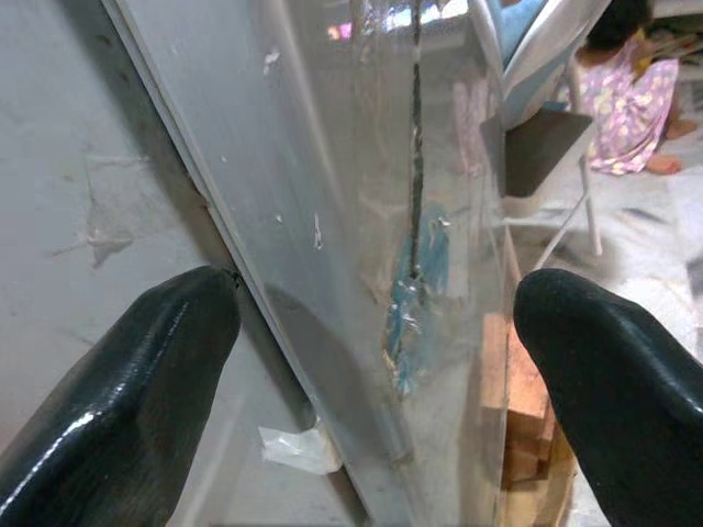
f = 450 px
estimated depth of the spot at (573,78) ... 37.7in.
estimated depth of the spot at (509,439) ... 30.5in.
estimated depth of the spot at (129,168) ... 3.7in.
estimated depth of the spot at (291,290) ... 4.3in.
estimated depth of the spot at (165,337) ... 2.7in.
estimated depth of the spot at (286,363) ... 5.3in.
